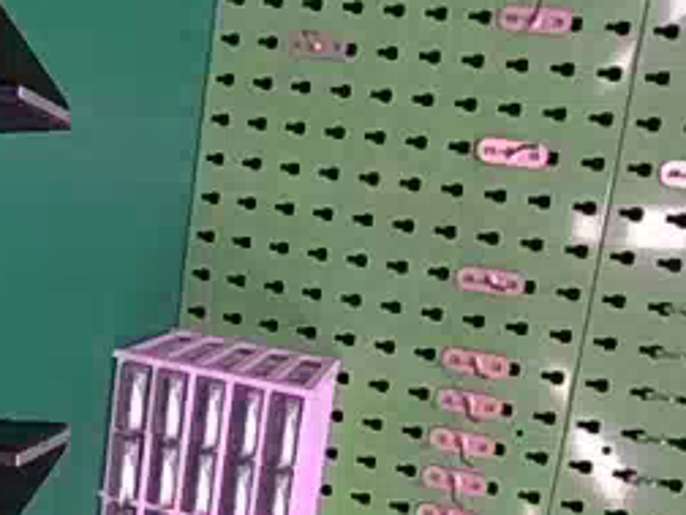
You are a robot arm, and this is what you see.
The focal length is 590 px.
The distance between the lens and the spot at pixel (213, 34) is 74.1 cm.
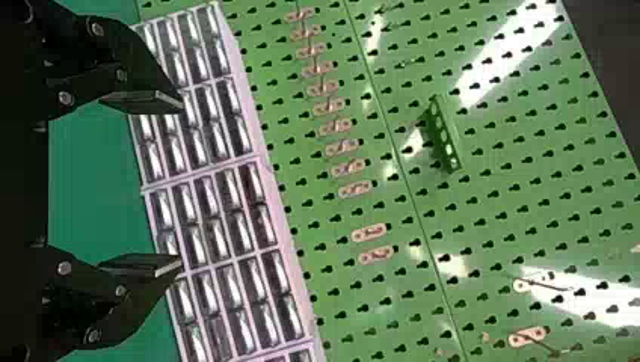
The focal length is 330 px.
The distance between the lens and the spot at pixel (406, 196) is 72.0 cm.
